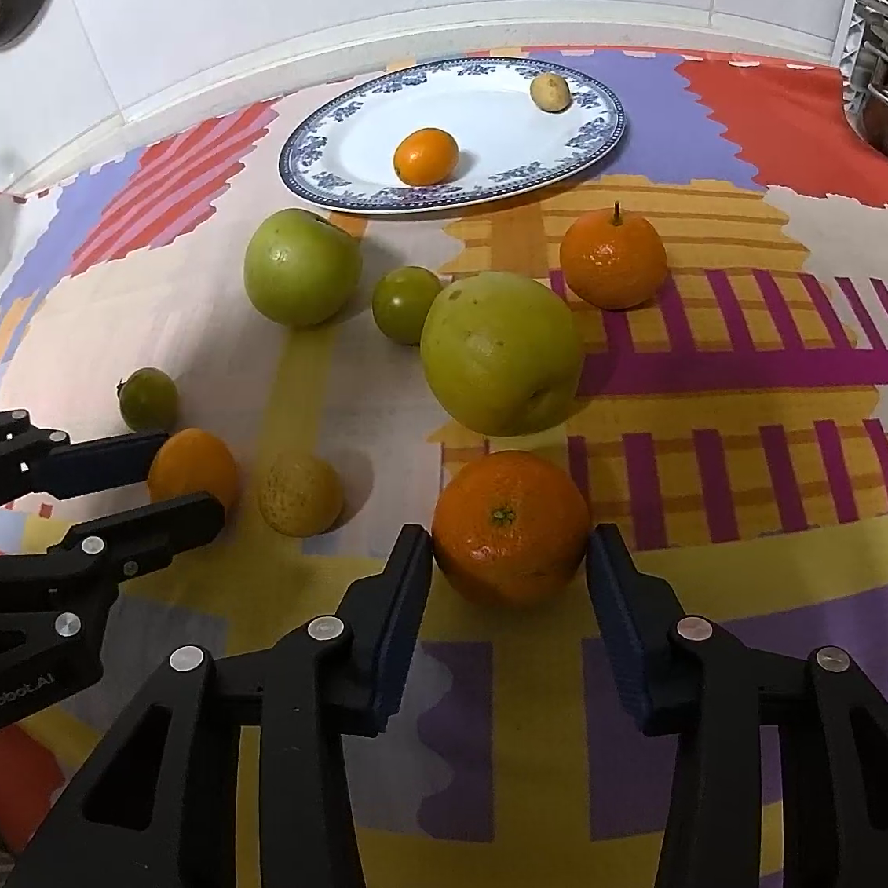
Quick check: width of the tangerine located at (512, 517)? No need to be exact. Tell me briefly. 4 cm, roughly.
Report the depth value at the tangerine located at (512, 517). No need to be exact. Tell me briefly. Around 11 cm.
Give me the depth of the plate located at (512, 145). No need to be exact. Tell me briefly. I'd estimate 25 cm.
